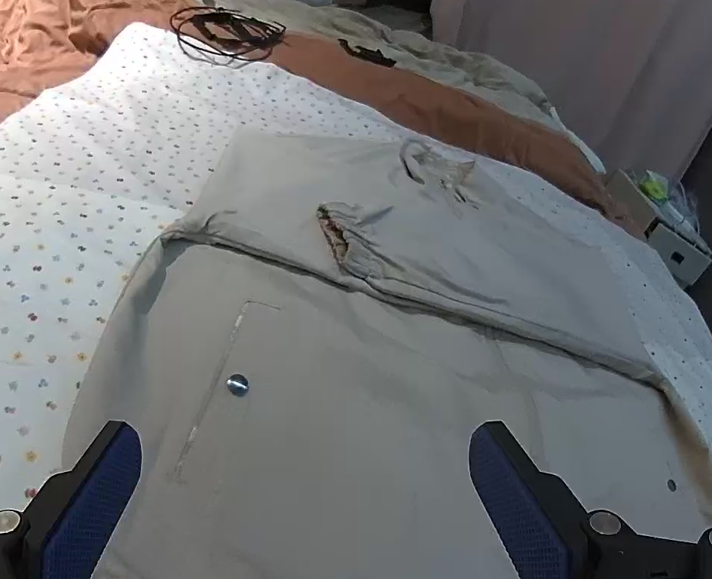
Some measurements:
Input: distance from camera to the spot at pixel x=521, y=44? No need to be exact. Don't use digits.
Output: One hundred fifty-three centimetres.
Input: So which is further, the spot at pixel x=11, y=439 or the spot at pixel x=591, y=298?
Output: The spot at pixel x=591, y=298.
Input: What's the depth to the spot at pixel x=334, y=343? No need to be exact. Don't use digits.
Output: Thirty-eight centimetres.
Input: Tell me the distance from the camera to the spot at pixel x=55, y=389. No need to be exact. Don't use digits.
Output: Twenty-five centimetres.
Input: From where the camera sits, does the spot at pixel x=584, y=18 lie nearer than the spot at pixel x=194, y=412? (yes/no)
Output: No.
